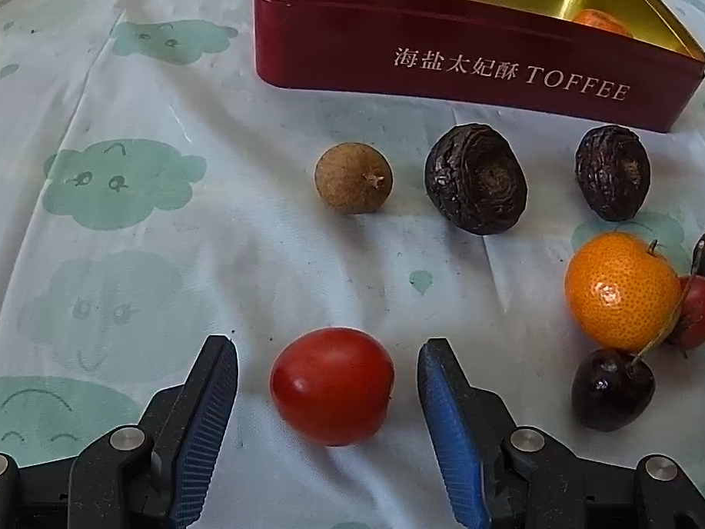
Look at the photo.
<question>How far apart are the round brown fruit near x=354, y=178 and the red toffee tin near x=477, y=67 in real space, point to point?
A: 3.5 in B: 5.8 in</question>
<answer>A</answer>
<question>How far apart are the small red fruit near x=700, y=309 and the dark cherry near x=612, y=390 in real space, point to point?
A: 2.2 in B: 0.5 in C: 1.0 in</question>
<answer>A</answer>
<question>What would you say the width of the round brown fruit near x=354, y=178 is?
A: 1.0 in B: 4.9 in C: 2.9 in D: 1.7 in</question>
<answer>A</answer>
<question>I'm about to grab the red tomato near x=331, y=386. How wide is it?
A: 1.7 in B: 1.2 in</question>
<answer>B</answer>
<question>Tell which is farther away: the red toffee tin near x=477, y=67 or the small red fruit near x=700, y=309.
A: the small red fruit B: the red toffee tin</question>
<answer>B</answer>
